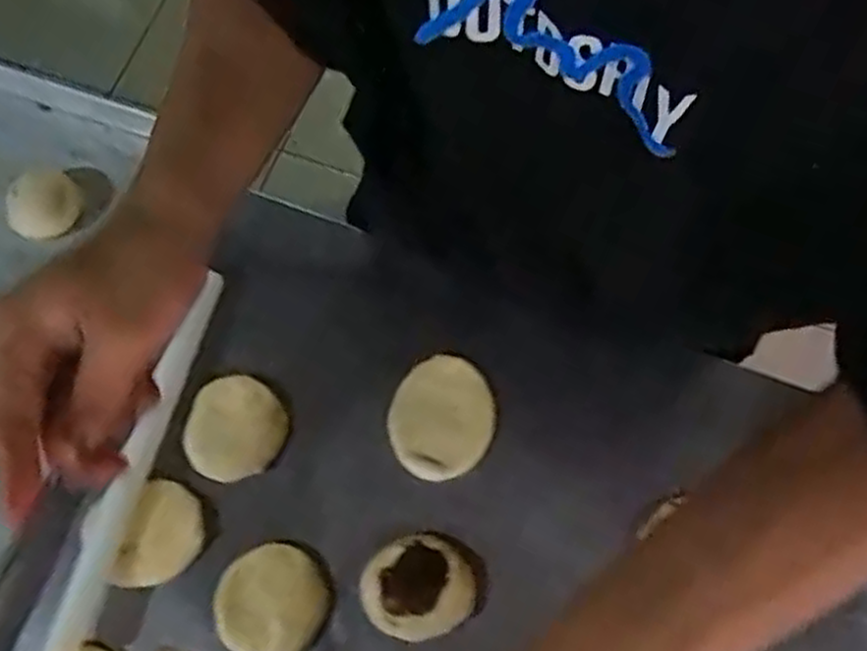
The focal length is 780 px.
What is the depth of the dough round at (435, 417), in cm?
58.3
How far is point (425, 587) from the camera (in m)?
0.53
